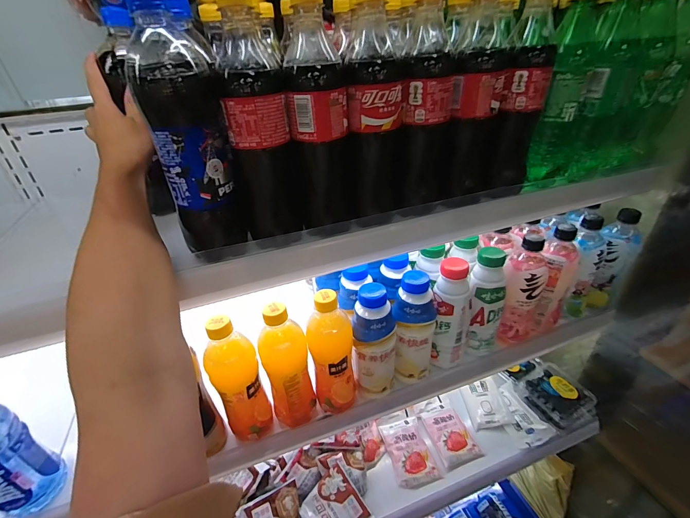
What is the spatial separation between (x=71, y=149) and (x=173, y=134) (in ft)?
1.308

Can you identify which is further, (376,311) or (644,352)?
(644,352)

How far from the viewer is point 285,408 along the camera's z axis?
1.511 ft

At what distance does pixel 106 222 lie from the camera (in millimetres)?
294

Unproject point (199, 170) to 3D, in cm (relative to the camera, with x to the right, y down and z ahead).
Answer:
(-13.8, -8.3, 31.3)

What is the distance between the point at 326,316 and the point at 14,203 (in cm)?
55.7

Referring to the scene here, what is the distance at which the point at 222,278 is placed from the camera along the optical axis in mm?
381

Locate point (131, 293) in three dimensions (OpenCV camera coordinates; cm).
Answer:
(-16.6, 2.6, 25.8)

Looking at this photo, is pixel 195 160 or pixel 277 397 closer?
pixel 195 160

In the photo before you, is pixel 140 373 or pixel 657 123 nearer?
pixel 140 373

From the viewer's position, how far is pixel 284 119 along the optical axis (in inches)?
12.73

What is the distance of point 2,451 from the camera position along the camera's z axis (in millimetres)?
367

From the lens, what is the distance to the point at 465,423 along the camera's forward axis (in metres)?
0.763

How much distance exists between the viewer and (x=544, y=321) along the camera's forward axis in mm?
588

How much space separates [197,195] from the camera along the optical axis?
323mm

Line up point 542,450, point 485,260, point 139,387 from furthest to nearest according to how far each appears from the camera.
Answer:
1. point 542,450
2. point 485,260
3. point 139,387

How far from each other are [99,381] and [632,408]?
983mm

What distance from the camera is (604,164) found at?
19.40 inches

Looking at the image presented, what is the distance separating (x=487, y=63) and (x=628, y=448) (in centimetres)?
89.0

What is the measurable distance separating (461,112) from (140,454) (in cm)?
42.7

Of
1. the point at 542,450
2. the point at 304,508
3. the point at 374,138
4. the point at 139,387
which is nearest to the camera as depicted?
the point at 139,387

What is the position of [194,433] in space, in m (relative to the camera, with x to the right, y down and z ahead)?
(-0.104, 0.121, 0.230)

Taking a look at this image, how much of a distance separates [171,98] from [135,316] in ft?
0.608
